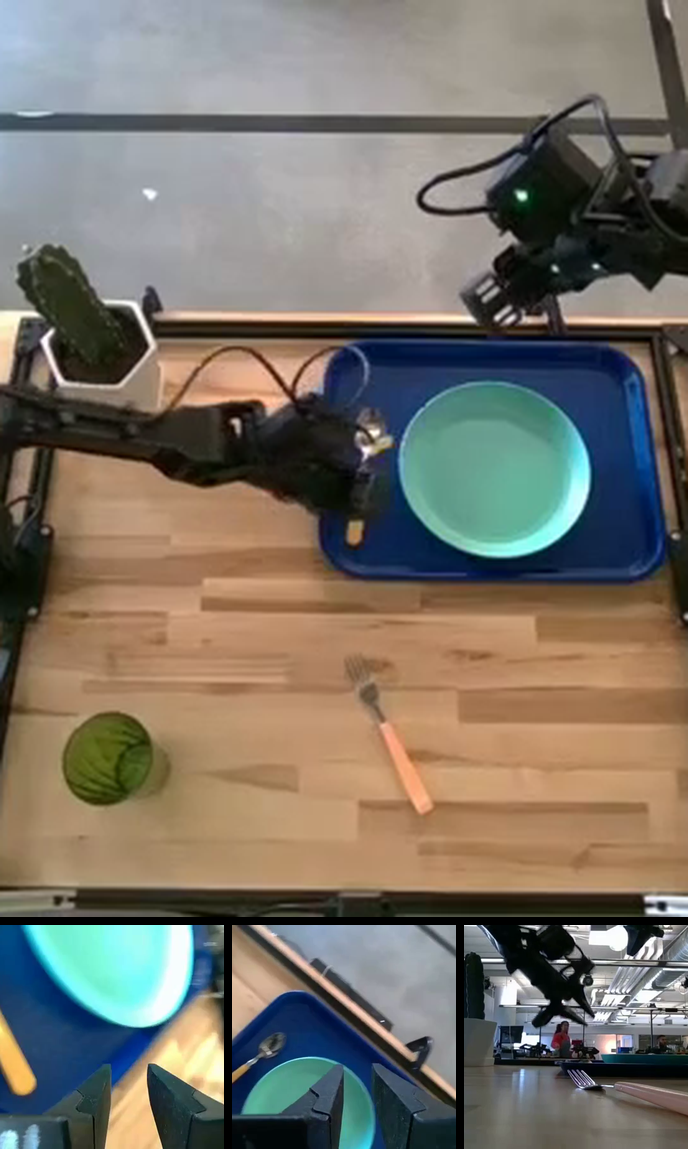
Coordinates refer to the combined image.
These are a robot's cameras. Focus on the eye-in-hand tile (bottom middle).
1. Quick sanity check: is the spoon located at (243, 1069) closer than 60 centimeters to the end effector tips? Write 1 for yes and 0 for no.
1
